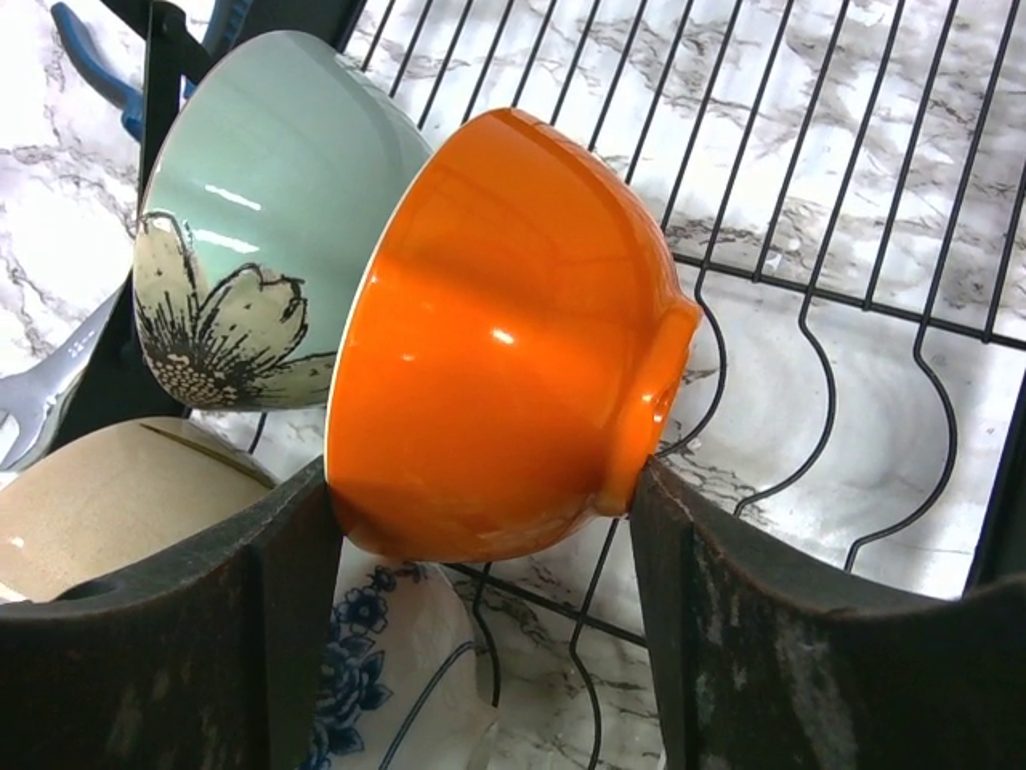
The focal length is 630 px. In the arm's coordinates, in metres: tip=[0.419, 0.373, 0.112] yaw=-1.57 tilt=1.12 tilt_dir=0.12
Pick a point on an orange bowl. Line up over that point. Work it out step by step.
Orange bowl: at (521, 328)
Going straight down, the gripper lands at: (493, 472)
Offset right in the picture ≈ 0.017 m
Offset up in the picture ≈ 0.021 m
Picture right, in the arm's axes = (cos(yaw), sin(yaw)) = (cos(-1.57), sin(-1.57)) = (0.001, -1.000)
Picture up, in the arm's axes = (-sin(yaw), cos(yaw)) = (1.000, 0.001)
Move = offset right × picture right + offset up × picture up = 0.017 × (0.001, -1.000) + 0.021 × (1.000, 0.001) = (0.021, -0.017) m
Goal = tip + move = (0.419, 0.373) + (0.021, -0.017) = (0.440, 0.356) m
Length of the move = √(0.021² + (-0.017)²) = 0.027 m
Already lined up (within 0.02 m)? 0.027 ≥ 0.02, so no
